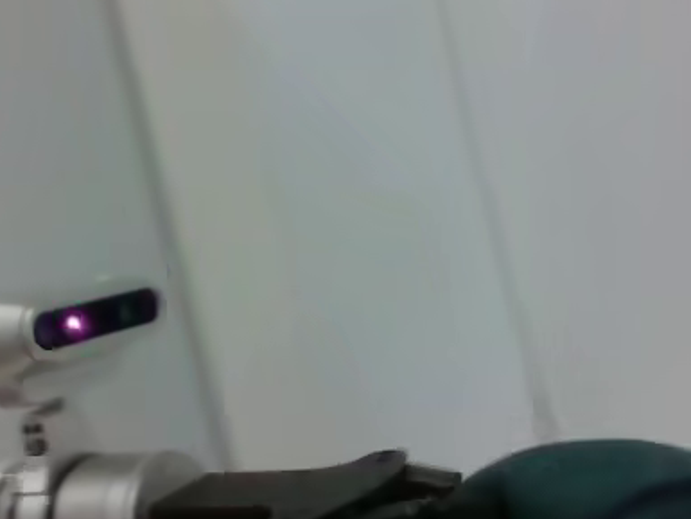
Work out whether point (393,218) or point (645,194) is the more distant one. Tell me briefly. -> When point (393,218) and point (645,194) are compared by camera distance, the farther is point (393,218).
distance camera point (327,24)
Answer in cm. A rough figure will do. Tell me briefly. -> The depth of point (327,24) is 94 cm.
Can you tell how far point (438,324) is from the camera (cm)? A rough figure will do. Tell me briefly. -> The depth of point (438,324) is 90 cm.
Which is nearer to the camera, would you say: point (478,246) or point (209,268)? Tell me briefly. -> Out of point (478,246) and point (209,268), closest to the camera is point (478,246).
Report the depth value at point (167,87). Answer in cm. A rough figure will do. Tell me briefly. -> From where the picture was taken, point (167,87) is about 139 cm away.
